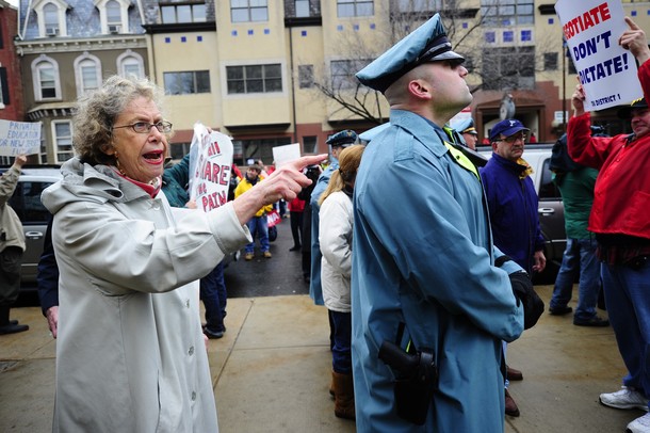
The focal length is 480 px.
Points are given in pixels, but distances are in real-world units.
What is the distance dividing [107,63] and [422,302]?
97.2ft

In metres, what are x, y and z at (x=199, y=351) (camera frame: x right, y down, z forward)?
(-0.53, 0.57, 2.01)

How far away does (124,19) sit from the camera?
1081 inches

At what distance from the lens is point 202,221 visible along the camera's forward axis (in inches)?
58.9

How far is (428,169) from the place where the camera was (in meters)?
1.67

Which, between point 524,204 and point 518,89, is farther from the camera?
point 518,89

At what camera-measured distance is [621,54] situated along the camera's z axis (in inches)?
123

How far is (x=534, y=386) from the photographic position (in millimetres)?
3832

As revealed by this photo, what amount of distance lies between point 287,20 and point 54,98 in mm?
14228

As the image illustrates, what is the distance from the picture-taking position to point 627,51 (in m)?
3.08

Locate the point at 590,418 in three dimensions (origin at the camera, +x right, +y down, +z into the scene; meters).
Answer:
(1.86, 1.41, 3.33)

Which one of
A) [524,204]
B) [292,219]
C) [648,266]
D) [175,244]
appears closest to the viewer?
[175,244]

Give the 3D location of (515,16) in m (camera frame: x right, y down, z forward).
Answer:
(9.40, -9.87, 23.53)

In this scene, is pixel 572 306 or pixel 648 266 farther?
pixel 572 306

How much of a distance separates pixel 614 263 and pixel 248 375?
9.88 ft

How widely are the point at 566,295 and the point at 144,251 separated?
5129 mm

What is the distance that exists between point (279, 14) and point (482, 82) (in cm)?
1108

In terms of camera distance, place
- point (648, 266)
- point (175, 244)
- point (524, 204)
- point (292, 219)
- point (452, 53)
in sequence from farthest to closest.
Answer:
point (292, 219) > point (524, 204) > point (648, 266) > point (452, 53) > point (175, 244)

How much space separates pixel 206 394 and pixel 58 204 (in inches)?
38.5

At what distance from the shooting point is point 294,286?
24.7ft

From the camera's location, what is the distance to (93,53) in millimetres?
27141

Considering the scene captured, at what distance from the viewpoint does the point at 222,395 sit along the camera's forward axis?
12.7ft
